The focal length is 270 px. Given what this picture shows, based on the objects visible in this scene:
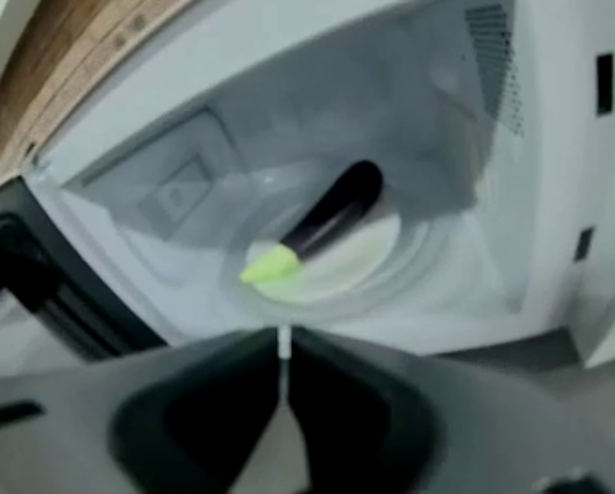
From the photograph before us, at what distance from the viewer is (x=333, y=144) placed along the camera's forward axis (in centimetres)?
34.8

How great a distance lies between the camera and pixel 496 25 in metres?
0.071

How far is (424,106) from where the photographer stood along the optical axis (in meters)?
0.279

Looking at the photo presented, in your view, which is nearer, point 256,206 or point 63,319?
point 63,319

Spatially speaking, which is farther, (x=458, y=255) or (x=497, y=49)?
(x=458, y=255)

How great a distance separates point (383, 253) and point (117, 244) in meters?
0.225

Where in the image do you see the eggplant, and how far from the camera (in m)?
[335,213], 0.228 m

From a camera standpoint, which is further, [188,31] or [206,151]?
[206,151]

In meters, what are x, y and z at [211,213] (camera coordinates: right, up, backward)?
(-0.123, 0.041, -0.332)

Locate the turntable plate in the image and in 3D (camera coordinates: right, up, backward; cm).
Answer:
(394, 264), at (6.8, -1.4, -21.2)

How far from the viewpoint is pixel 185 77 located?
0.082 m

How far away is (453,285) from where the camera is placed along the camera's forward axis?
0.178 m

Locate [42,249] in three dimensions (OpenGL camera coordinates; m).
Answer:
(-0.199, -0.011, -0.150)

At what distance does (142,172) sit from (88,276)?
0.112m

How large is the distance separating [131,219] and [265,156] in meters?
0.221

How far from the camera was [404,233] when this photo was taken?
231 millimetres

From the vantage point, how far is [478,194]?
0.186 metres

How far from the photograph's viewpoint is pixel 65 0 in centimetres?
30.3
